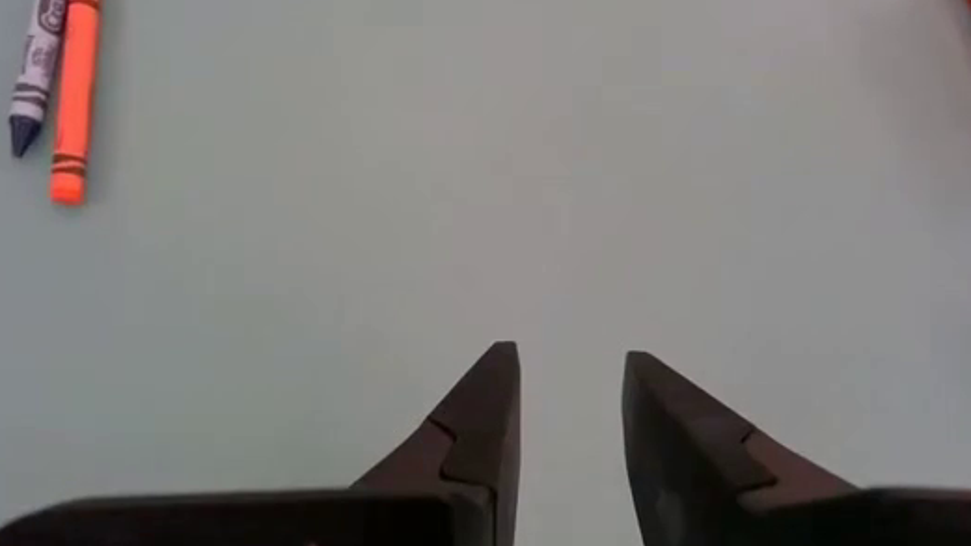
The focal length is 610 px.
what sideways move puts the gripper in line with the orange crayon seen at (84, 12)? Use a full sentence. Lining my fingers up with the orange crayon seen at (84, 12) takes a sideways move of 15.8 centimetres left.
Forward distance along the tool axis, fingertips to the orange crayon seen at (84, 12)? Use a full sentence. Counting only the direction the gripper points, the orange crayon seen at (84, 12) is ahead of the jaw tips by 12.3 centimetres.
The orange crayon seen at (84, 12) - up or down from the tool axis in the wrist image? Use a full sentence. For the fingers to point right at the orange crayon seen at (84, 12), the wrist-cam view says move up.
